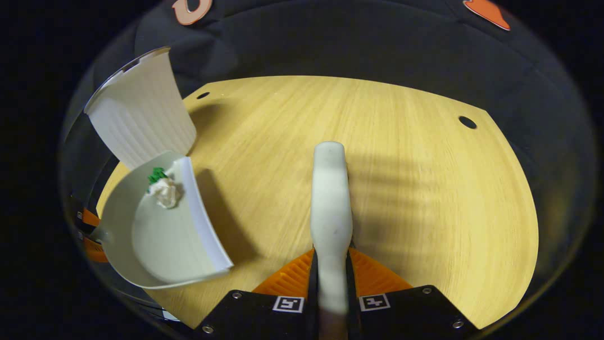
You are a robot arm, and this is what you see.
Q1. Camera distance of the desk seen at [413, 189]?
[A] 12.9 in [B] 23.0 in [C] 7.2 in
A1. C

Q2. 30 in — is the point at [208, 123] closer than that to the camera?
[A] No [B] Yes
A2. B

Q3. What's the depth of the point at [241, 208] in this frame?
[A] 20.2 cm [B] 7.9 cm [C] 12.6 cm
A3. A

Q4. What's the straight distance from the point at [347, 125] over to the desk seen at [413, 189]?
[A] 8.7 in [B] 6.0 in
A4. B

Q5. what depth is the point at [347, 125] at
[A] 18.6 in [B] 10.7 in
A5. B

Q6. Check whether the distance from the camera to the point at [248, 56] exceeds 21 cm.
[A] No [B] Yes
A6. B

